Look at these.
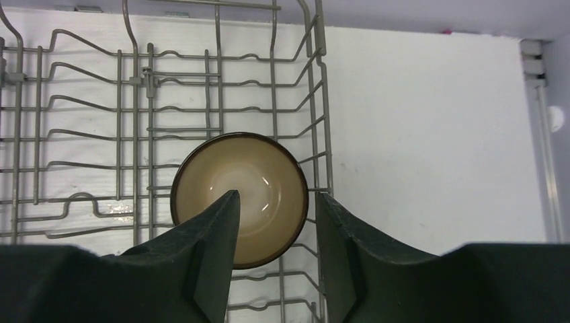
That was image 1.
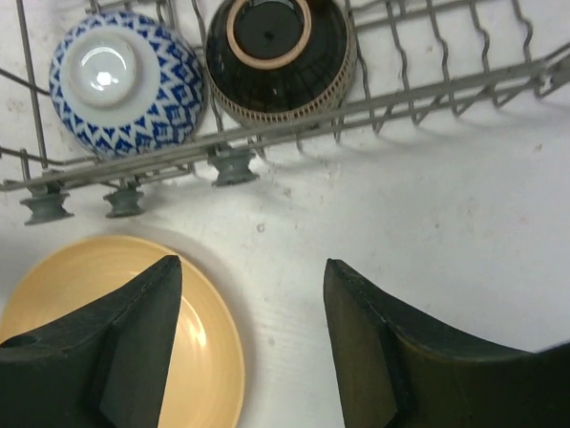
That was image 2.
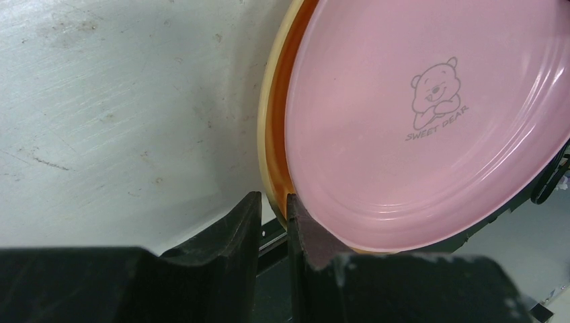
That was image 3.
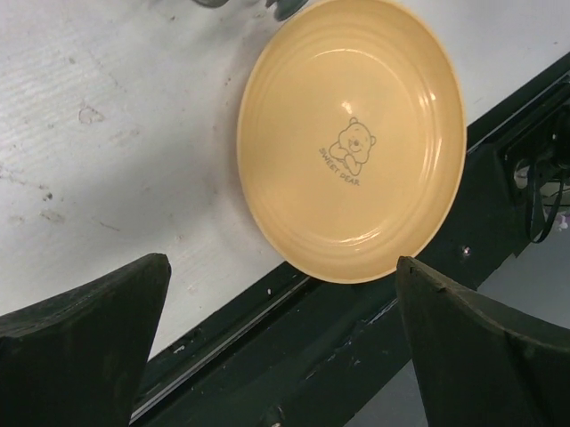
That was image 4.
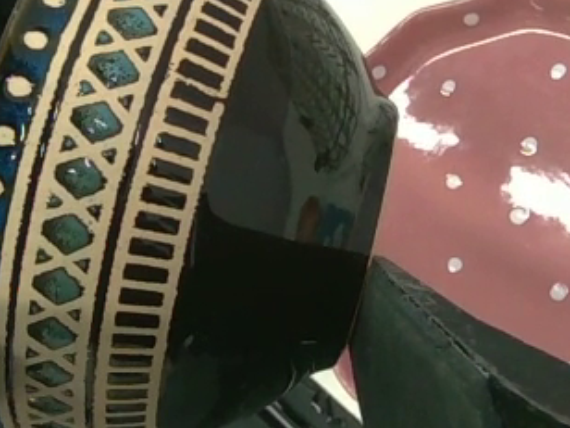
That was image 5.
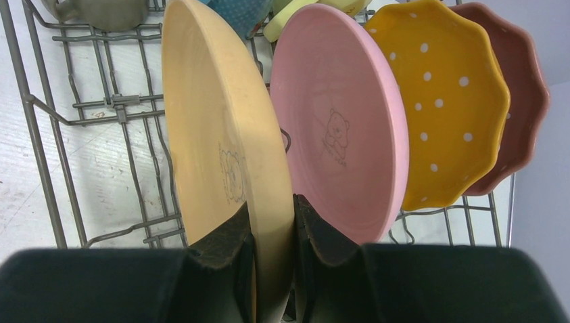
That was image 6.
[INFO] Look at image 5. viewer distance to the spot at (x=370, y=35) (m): 0.469
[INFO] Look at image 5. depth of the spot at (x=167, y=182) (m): 0.110
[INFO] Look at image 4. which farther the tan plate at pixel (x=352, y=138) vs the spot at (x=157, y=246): tan plate at pixel (x=352, y=138)
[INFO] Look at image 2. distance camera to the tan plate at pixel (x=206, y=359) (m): 0.314
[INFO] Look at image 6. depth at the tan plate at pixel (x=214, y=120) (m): 0.205
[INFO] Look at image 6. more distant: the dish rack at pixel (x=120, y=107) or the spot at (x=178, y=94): dish rack at pixel (x=120, y=107)
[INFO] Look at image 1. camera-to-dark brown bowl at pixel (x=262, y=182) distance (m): 0.292
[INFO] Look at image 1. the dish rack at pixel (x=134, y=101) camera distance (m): 0.292
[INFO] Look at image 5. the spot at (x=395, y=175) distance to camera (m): 0.378
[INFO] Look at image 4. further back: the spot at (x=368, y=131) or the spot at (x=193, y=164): spot at (x=368, y=131)
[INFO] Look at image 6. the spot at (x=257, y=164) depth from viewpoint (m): 0.098
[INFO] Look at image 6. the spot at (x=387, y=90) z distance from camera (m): 0.154
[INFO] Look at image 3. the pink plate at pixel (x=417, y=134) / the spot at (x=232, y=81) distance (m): 0.123
